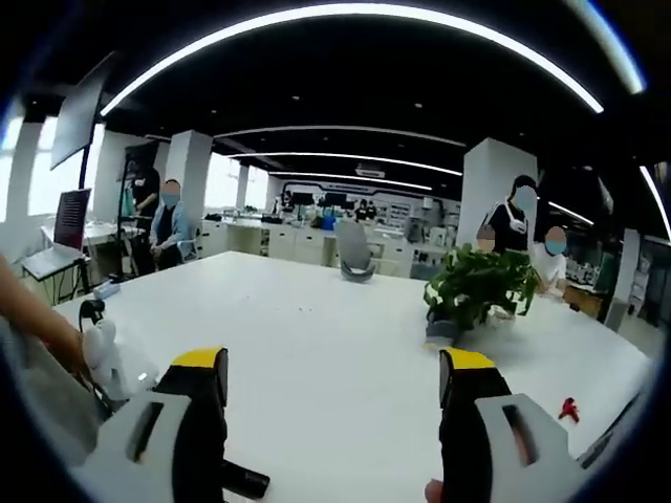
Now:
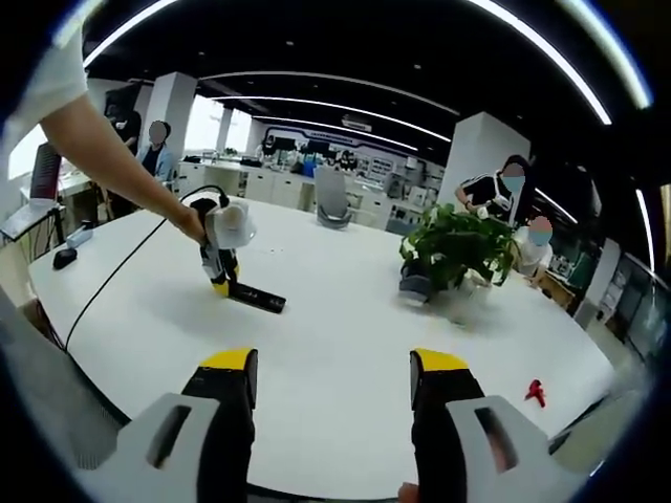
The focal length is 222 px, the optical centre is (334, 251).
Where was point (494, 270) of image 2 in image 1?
[517, 301]
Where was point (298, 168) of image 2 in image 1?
[318, 222]
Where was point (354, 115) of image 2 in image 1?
[367, 163]
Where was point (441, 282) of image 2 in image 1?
[467, 322]
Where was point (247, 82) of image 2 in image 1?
[261, 139]
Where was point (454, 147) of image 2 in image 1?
[466, 179]
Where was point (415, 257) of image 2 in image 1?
[439, 302]
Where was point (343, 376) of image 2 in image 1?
[372, 424]
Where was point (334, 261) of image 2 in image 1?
[361, 314]
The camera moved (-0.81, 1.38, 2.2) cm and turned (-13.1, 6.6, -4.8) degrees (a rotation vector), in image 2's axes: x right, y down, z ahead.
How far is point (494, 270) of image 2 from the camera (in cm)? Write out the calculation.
In image 1: (517, 301)
Lens distortion: too large to triangulate
Estimated depth: about 54.2 cm
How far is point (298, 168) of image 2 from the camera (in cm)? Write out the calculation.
In image 1: (318, 222)
Lens distortion: small
With the camera's turn undone = (318, 222) rotated by (13.1, -6.6, 4.8) degrees = (295, 164)
Parallax in y = 164 - 168 = -4 px, too small to triangulate
Estimated depth: about 319.4 cm
